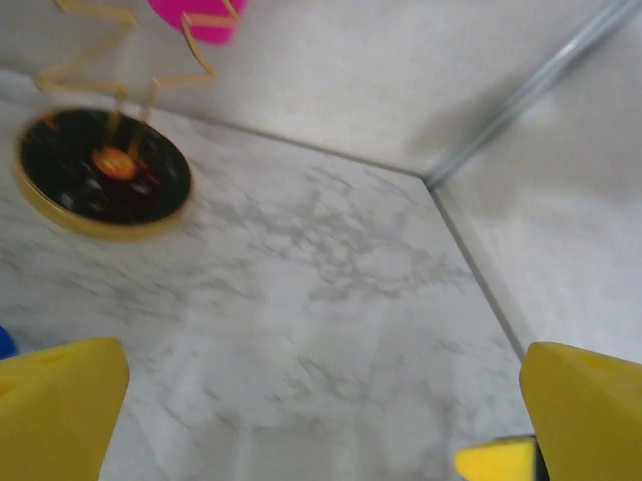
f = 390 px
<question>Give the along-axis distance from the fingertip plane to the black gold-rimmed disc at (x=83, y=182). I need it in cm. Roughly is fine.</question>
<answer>25 cm</answer>
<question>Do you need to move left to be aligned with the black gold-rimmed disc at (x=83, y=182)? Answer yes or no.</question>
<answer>Yes</answer>
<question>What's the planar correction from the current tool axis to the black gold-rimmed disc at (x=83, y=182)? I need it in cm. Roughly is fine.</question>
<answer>Left: 22 cm; down: 5 cm</answer>
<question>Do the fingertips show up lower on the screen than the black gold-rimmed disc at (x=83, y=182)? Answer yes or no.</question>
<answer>Yes</answer>
